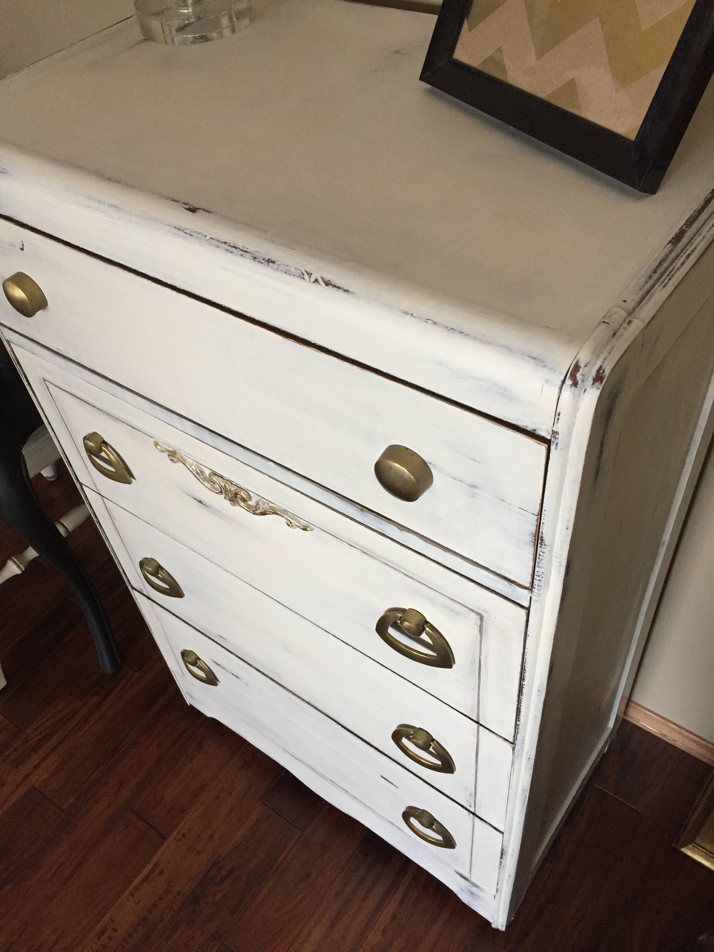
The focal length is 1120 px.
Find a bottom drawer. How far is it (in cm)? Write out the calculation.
Position in the image: (329, 755)
Endpoints: (138, 598), (495, 875)
Size in the image = √((495 − 138)² + (875 − 598)²) = 452 px
Physical size ≈ 60.2 cm
Distance = focal length × physical size ÷ size in the image = 1120 × 60.2 ÷ 452 = 149.2 cm
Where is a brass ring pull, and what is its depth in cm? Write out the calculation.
Position in the image: (416, 637)
Endpoints: (382, 615), (454, 663)
Size in the image = √((454 − 382)² + (663 − 615)²) = 87 px
Physical size ≈ 8.2 cm
Distance = focal length × physical size ÷ size in the image = 1120 × 8.2 ÷ 87 = 105.6 cm
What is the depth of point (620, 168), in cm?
89.6
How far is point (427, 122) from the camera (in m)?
0.99
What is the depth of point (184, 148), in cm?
98.7
